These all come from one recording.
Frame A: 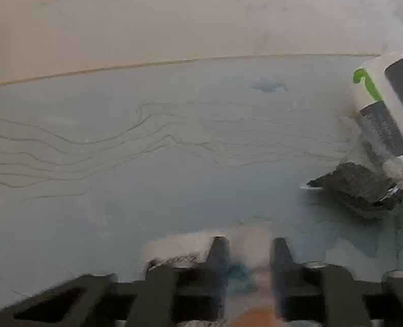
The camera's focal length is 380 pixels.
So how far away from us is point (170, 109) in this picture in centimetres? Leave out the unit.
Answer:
27.4
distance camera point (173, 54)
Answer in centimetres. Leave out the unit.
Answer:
31.9
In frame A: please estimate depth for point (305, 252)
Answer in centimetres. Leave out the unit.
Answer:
21.1
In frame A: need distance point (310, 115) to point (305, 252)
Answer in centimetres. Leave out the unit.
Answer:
12.0
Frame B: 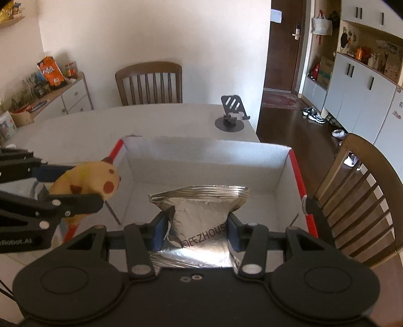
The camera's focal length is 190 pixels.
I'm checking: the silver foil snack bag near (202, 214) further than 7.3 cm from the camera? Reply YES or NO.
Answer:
YES
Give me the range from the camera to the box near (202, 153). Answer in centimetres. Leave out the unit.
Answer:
29.7
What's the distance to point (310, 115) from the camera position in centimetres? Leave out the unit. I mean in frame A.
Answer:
28.8
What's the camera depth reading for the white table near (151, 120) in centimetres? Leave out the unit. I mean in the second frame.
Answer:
53.8
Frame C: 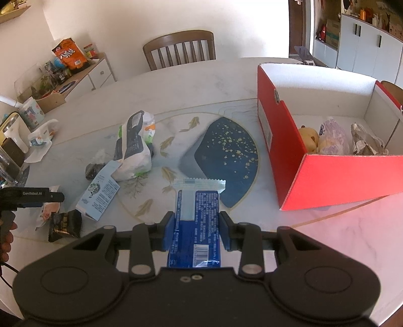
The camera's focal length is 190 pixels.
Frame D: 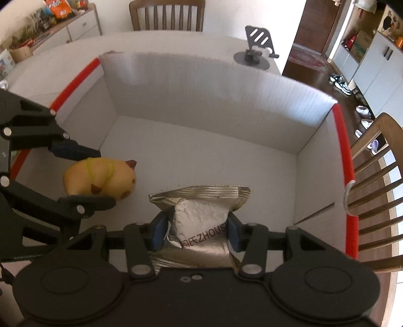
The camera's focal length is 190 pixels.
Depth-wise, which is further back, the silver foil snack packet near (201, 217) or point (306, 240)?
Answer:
silver foil snack packet near (201, 217)
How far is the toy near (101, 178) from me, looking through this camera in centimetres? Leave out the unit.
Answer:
14.6
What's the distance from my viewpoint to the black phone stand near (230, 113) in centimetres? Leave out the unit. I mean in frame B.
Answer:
45.7
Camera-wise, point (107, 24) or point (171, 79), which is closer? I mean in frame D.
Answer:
point (171, 79)
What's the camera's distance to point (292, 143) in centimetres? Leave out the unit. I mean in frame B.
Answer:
169.8
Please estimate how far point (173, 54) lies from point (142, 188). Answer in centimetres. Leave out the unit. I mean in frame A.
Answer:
14.1
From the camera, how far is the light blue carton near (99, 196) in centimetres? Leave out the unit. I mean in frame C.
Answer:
25.5
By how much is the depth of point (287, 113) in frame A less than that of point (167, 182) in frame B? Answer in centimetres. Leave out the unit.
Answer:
6.4
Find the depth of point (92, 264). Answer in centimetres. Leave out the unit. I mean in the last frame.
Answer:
5.3
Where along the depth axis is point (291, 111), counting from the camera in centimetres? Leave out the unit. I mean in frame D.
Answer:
17.9
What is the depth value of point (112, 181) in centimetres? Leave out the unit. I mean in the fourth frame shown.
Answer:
15.4
